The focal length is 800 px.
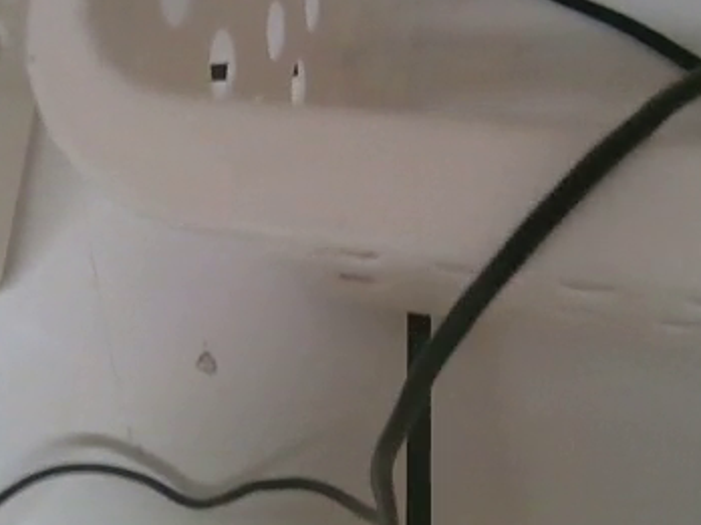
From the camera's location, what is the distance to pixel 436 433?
0.435 ft

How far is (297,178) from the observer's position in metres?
0.061

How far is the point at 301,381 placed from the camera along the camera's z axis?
0.137 metres

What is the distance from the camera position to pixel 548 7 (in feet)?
0.497

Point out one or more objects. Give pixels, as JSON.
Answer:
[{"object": "thicker grey cable", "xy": [526, 252]}, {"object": "thin grey cable", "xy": [198, 501]}]

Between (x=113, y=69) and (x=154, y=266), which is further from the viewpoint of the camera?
(x=154, y=266)

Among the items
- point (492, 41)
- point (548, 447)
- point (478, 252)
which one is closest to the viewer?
point (478, 252)

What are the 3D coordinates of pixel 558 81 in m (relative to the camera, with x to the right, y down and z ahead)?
(0.036, -0.032, 0.147)

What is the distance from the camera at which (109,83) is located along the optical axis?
6.3 centimetres

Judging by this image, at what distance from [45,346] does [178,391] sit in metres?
0.028

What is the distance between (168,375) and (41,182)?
0.049 metres

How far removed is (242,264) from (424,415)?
42 mm

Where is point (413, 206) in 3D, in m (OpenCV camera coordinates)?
(0.004, -0.004, 0.059)

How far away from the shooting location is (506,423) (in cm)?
13.2

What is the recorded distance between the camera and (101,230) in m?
0.150

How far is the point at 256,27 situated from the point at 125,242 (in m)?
0.057

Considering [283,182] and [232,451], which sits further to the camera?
[232,451]

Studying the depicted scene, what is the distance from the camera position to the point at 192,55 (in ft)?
0.287
